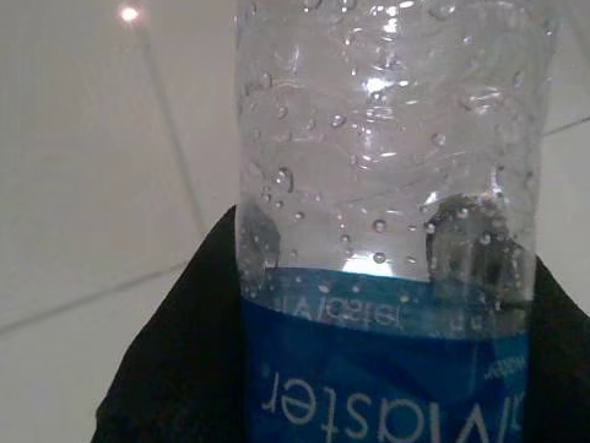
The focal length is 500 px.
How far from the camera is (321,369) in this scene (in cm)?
6.3

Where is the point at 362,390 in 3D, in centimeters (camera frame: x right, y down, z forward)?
(0.8, 2.1, 6.2)

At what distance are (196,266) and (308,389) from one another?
25mm

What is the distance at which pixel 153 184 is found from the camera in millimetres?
674

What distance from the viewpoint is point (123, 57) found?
71.9 cm

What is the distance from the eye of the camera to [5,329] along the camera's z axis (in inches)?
26.53

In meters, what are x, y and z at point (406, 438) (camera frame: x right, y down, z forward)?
(0.014, 0.027, 0.062)

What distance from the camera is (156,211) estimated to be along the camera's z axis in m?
0.668

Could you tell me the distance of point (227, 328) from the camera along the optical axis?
0.223 ft

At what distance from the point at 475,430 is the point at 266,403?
0.087 ft

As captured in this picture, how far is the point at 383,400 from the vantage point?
0.061 m

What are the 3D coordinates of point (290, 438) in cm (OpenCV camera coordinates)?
(-0.1, 2.8, 6.5)

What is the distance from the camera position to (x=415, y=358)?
6.1cm

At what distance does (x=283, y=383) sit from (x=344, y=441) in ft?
0.033

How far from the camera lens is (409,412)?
2.41 inches

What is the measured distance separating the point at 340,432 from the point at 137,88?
71.2 centimetres
